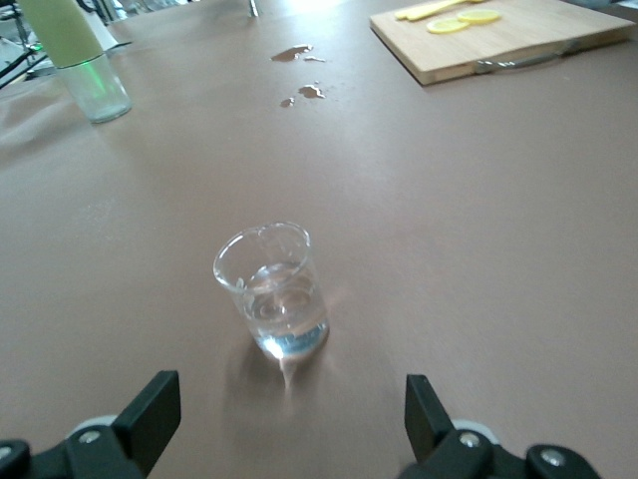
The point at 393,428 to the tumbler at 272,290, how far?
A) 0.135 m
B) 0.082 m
B) 0.082 m
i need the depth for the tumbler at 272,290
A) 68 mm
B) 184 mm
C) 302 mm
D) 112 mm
B) 184 mm
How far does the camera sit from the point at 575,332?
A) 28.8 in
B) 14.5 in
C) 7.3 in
C) 7.3 in
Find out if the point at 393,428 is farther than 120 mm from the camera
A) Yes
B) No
A) Yes
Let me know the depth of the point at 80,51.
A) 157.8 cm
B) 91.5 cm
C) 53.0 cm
C) 53.0 cm
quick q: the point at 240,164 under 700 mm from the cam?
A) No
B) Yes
B) Yes
